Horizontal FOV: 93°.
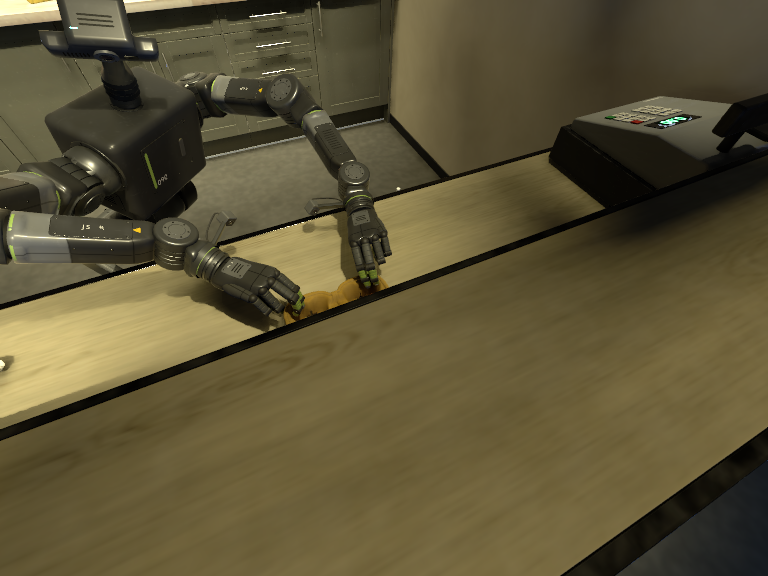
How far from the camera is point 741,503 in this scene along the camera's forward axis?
1.34 meters

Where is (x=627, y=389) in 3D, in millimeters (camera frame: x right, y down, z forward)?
(280, 117, 422)

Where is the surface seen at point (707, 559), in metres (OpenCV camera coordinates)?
(1.087, 0.912, 1.233)

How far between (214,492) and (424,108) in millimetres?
2475

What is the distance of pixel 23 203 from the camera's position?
623mm

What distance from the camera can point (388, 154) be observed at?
8.598 ft

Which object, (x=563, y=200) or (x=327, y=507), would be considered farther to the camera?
(x=563, y=200)

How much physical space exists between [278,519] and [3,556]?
0.758 ft

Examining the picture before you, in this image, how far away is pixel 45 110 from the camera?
1928 millimetres

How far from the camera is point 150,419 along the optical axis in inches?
15.24

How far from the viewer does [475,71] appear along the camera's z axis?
1838 millimetres

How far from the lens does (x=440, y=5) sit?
1912mm

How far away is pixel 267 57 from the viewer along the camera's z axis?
2189mm

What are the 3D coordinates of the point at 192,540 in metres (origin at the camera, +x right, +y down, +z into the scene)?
(-0.169, 0.223, 0.325)

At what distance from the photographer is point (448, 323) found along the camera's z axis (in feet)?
1.54

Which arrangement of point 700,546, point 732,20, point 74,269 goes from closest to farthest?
point 732,20, point 700,546, point 74,269

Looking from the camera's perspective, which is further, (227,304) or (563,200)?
(563,200)

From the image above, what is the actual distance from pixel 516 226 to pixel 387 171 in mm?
1737

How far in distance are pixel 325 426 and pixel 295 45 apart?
2474 millimetres

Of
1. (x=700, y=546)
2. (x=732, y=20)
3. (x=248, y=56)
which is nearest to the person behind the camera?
(x=732, y=20)

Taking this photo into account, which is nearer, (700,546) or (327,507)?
(327,507)

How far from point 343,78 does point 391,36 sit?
0.41m

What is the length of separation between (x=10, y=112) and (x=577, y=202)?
266.6 cm
